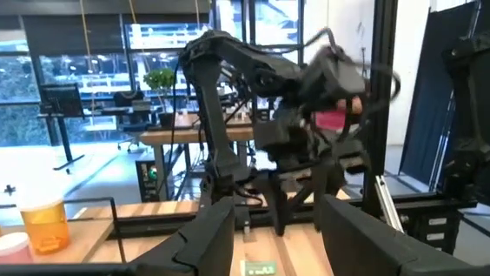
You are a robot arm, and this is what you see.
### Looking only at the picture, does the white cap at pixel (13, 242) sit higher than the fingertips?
No.

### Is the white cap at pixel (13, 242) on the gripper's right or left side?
Hmm, left.

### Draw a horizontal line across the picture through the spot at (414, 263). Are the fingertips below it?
No.

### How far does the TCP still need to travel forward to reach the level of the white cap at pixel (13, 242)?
Looks like 4.4 in.

